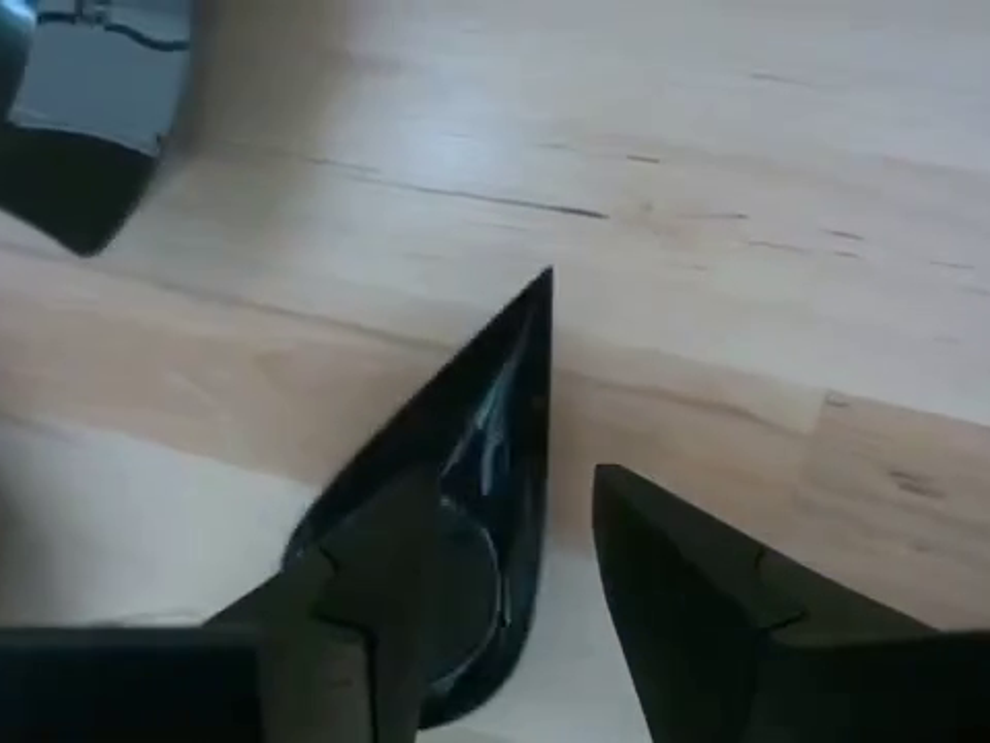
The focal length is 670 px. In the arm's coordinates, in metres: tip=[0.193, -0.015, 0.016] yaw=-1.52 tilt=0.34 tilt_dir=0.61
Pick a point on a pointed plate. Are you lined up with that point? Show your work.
Pointed plate: at (485, 413)
Spot straight below the gripper: (524, 470)
Gap right in the image ≈ -0.006 m
Gap up in the image ≈ 0.010 m
Image right, in the arm's axes = (cos(yaw), sin(yaw)) = (cos(-1.52), sin(-1.52)) = (0.051, -0.999)
Image up, in the arm's axes = (-sin(yaw), cos(yaw)) = (0.999, 0.051)
Move = gap right × image right + gap up × image up = -0.006 × (0.051, -0.999) + 0.010 × (0.999, 0.051) = (0.010, 0.007) m
Target = tip + move = (0.193, -0.015) + (0.010, 0.007) = (0.203, -0.008) m
Length of the move = √(0.010² + 0.007²) = 0.012 m
Lined up (within 0.02 m)? 0.012 < 0.02, so yes
